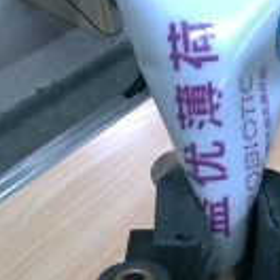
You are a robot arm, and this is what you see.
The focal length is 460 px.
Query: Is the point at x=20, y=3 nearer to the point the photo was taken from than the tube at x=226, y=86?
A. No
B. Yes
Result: A.
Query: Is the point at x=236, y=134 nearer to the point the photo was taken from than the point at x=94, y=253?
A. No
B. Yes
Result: B.
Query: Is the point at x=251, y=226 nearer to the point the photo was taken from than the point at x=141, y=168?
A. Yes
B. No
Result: A.
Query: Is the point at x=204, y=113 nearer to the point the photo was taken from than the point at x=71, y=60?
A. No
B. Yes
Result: B.
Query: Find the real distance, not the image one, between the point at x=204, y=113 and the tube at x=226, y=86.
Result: 0.6 centimetres
